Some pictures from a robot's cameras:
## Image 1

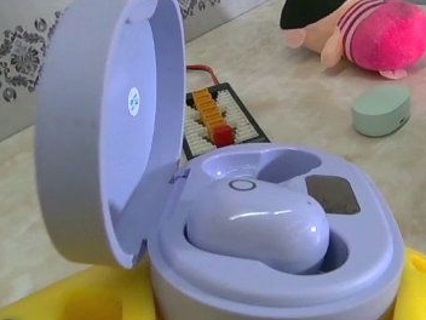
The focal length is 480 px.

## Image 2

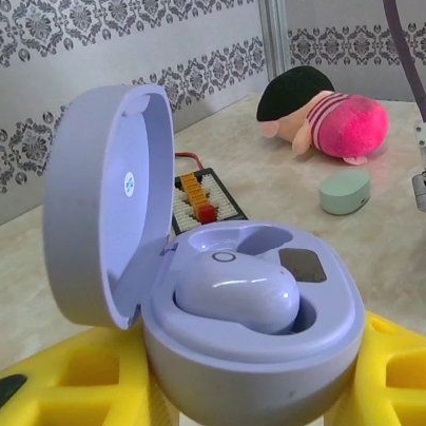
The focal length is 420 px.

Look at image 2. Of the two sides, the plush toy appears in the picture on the right.
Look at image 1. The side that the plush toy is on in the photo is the right.
